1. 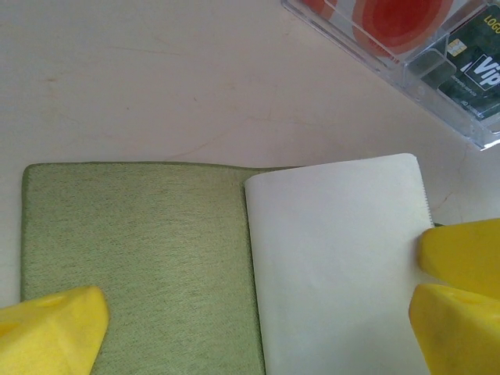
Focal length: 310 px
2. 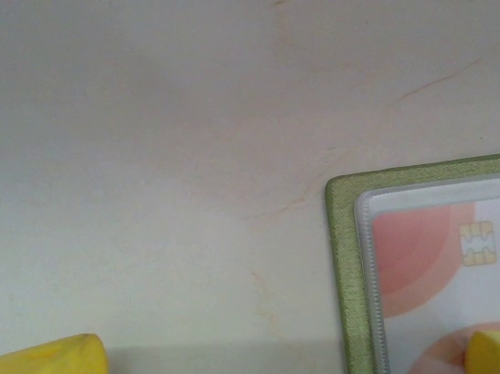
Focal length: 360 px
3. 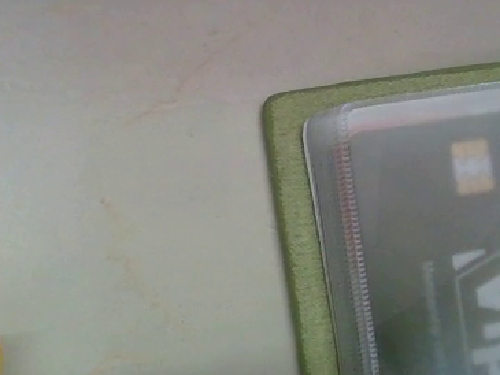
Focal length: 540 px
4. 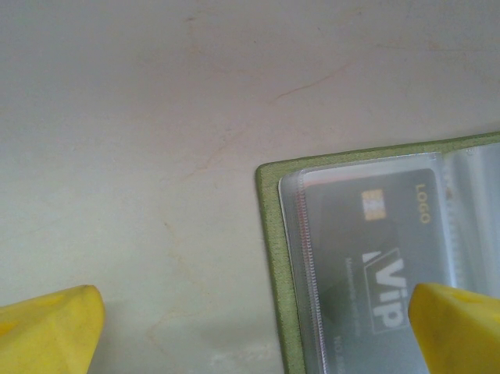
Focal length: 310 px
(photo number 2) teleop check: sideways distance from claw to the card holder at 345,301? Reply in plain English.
I'd say 0.7 in to the right.
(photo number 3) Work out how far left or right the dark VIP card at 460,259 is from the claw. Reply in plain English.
That's 1.6 in to the right.
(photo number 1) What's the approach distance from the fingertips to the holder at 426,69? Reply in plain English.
It's 5.9 in.
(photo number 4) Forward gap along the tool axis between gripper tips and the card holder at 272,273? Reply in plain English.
0.9 in.
